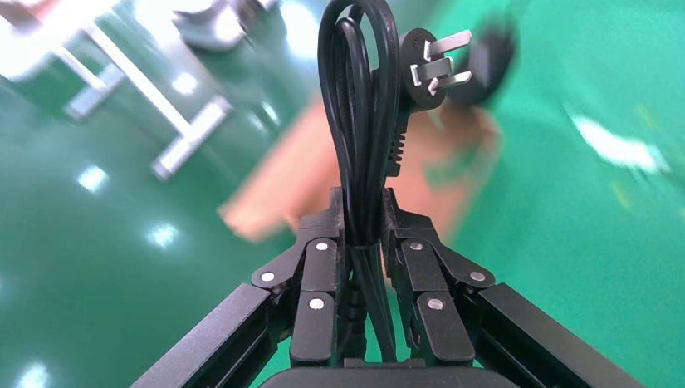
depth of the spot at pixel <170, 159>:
0.63 m
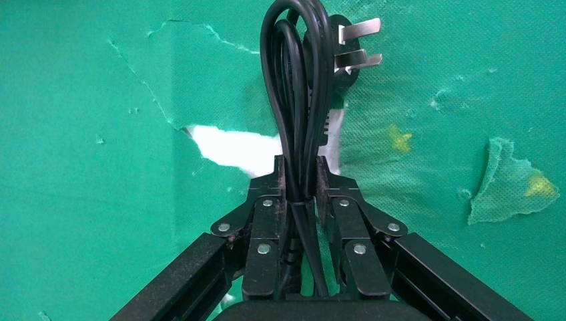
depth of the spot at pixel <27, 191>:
0.31 m
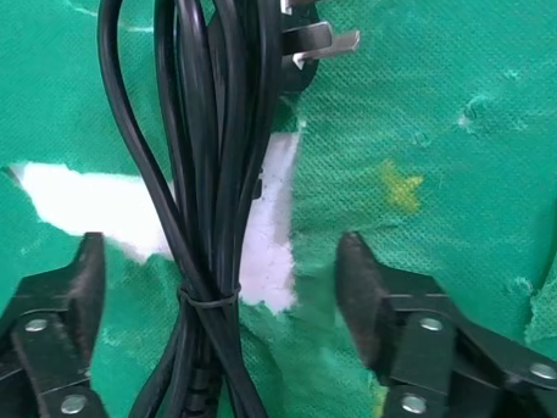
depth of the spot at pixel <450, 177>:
0.23 m
